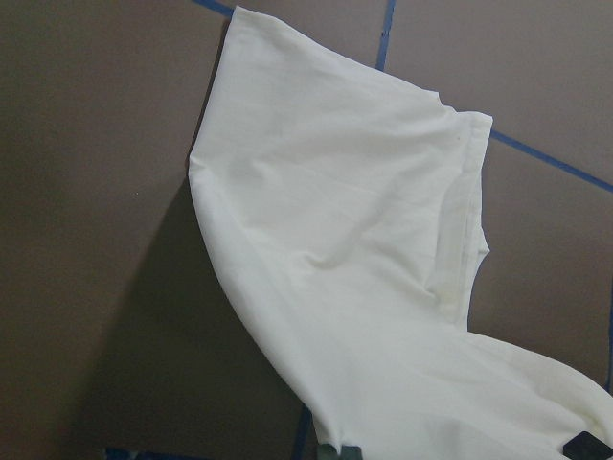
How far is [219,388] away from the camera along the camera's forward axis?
380 mm

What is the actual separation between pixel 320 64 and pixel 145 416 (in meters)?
0.358

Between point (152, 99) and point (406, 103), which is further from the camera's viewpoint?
point (406, 103)

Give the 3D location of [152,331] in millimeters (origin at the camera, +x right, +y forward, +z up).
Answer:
(-126, 366, -81)

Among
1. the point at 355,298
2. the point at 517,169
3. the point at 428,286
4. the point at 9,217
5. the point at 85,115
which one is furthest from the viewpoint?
the point at 517,169

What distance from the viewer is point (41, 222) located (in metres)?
0.346

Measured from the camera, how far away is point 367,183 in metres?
0.447

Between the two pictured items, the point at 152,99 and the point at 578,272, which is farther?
the point at 578,272

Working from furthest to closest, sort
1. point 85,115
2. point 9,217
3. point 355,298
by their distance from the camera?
point 355,298 > point 85,115 > point 9,217

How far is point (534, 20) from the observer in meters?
0.592

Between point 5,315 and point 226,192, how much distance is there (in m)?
0.191

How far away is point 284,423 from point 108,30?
1.234ft

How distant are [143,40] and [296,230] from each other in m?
0.215

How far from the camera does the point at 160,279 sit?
373mm

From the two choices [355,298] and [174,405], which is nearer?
[174,405]

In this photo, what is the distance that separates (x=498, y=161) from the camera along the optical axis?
0.534 meters

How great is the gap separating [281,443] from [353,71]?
1.203 ft

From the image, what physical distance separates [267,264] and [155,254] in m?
0.094

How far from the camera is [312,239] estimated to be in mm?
405

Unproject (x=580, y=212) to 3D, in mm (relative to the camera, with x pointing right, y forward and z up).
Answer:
(355, 577, 26)

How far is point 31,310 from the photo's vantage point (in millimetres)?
336

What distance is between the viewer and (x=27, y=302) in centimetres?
33.6

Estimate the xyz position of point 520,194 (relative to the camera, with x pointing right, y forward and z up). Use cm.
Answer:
(25.9, 54.1, 4.7)
